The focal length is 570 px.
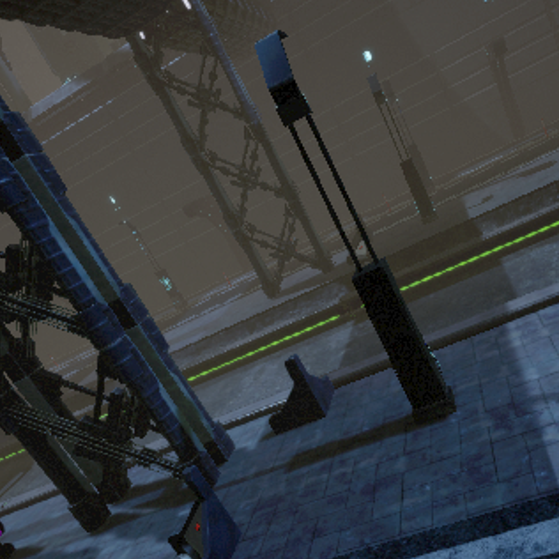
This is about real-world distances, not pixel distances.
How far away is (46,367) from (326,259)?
87.5ft

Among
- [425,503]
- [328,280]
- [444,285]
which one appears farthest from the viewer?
[328,280]

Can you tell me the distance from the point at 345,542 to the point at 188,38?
22319 mm

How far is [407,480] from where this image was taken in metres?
7.04

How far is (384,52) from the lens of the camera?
106 ft

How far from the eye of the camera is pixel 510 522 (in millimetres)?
5376

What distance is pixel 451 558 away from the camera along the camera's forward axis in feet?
17.5

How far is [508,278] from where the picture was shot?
15348 millimetres

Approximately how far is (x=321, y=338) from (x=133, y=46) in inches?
475

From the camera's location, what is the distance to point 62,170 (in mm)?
39029

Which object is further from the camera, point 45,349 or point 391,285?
point 45,349

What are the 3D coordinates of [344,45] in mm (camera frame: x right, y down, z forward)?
(3751, -12233, 32681)

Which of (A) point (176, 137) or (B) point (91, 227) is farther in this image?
(B) point (91, 227)

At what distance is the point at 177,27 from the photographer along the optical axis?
23.3m

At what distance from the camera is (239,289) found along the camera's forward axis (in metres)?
30.6

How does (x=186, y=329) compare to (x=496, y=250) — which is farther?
(x=186, y=329)

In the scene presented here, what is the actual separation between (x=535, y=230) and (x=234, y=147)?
22163mm

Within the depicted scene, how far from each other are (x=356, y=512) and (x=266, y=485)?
7.63ft

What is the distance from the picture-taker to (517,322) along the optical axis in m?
9.83

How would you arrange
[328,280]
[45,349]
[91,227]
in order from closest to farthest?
[328,280]
[91,227]
[45,349]

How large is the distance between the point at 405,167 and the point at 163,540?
54.3 ft

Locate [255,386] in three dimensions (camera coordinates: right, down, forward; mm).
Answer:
(-680, 3438, 17718)

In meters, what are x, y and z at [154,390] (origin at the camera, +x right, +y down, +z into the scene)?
(-2.03, 1.91, 9.66)
